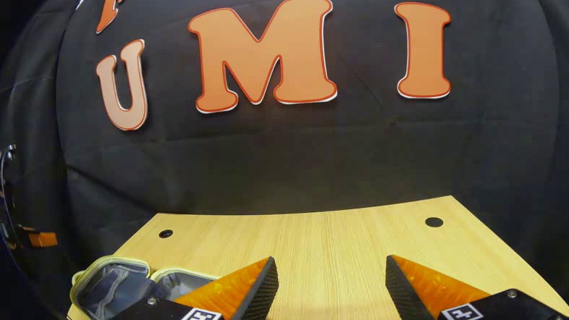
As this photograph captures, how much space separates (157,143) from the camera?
0.629 m

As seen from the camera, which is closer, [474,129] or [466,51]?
[466,51]

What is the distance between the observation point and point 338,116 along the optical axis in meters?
0.554

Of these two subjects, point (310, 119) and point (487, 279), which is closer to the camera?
point (487, 279)

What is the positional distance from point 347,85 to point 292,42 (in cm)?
17.5

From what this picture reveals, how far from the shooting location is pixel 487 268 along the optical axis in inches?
11.98

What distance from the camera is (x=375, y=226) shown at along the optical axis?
58.3cm

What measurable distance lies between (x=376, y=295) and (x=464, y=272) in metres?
0.207

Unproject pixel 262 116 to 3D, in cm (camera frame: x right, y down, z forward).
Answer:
(-5.7, -12.3, 56.8)

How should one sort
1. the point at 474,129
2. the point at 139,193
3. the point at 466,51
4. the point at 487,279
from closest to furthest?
the point at 487,279, the point at 466,51, the point at 474,129, the point at 139,193

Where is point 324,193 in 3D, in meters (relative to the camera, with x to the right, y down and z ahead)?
(0.117, 0.113, 0.668)

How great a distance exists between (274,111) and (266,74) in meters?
0.105

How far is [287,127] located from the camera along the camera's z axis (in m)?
0.579

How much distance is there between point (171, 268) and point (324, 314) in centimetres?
32.1

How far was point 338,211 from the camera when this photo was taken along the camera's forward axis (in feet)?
2.280

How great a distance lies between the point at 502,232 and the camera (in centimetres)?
56.4

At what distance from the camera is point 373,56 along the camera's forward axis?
0.473m

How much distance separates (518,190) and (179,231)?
1183 millimetres

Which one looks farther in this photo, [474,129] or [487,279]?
[474,129]

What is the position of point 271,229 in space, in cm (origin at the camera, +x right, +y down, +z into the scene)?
(-4.4, 22.8, 64.5)

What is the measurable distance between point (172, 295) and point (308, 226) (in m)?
0.430

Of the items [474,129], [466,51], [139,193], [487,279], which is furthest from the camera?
[139,193]

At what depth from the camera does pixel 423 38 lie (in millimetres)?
430
